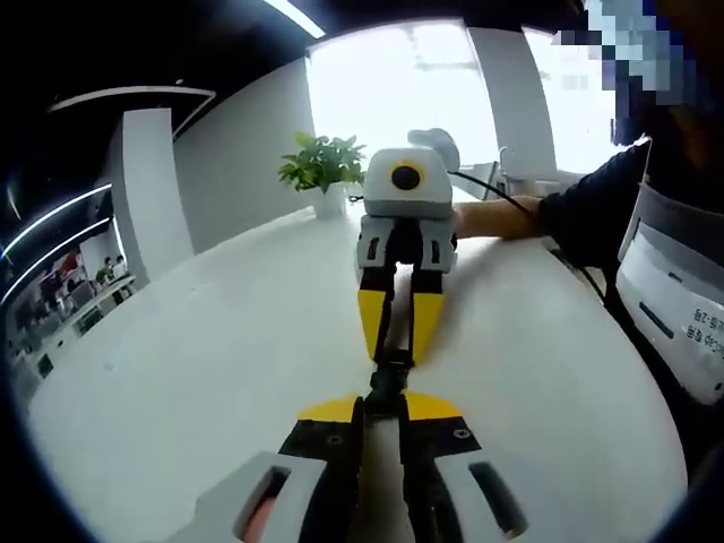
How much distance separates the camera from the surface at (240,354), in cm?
The surface at (240,354) sits about 18.8 cm away.
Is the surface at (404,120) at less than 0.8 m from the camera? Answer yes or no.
no
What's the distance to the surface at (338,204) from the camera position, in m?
Somewhere near 0.938 m.
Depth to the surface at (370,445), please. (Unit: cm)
Depth: 10.9 cm.
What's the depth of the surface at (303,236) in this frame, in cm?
About 60.7 cm from the camera.
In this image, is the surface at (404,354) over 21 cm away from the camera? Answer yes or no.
no
